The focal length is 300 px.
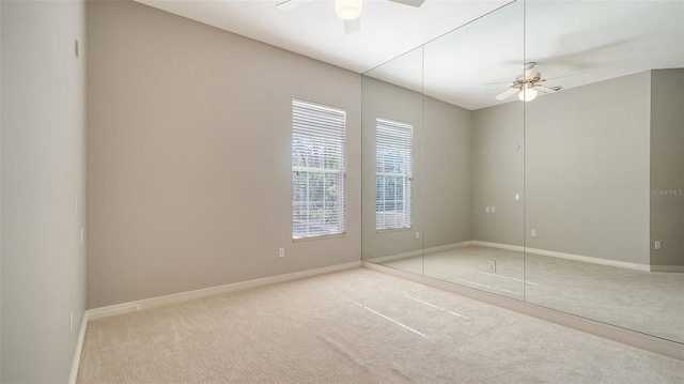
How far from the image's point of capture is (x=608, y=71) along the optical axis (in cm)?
262

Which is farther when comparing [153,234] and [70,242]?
[153,234]

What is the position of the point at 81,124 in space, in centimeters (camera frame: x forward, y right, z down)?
(256, -220, -57)

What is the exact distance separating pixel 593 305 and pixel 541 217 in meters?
0.86

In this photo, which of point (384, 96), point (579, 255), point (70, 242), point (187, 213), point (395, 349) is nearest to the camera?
point (70, 242)

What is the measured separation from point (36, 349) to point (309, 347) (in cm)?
164

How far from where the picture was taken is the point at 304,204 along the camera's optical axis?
4328mm

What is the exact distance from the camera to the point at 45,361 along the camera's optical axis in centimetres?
125

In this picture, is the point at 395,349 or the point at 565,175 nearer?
the point at 395,349

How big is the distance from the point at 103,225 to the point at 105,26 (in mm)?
1928

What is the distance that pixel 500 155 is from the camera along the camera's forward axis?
11.0 feet

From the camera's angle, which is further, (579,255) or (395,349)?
(579,255)

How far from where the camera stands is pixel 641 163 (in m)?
2.49

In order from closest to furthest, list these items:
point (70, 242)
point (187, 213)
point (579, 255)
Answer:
point (70, 242) → point (579, 255) → point (187, 213)

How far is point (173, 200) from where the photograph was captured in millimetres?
3312

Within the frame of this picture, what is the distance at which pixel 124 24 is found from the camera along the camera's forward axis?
9.94ft

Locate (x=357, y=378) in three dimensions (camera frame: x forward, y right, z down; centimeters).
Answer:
(197, 10, 121)

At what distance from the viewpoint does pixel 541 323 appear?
2777mm

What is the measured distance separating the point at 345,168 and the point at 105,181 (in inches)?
118

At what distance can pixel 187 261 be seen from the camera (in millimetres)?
3396

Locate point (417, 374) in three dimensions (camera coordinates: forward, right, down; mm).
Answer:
(2002, 499, 1210)

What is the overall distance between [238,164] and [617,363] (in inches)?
155

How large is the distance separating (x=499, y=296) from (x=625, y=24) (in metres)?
2.69
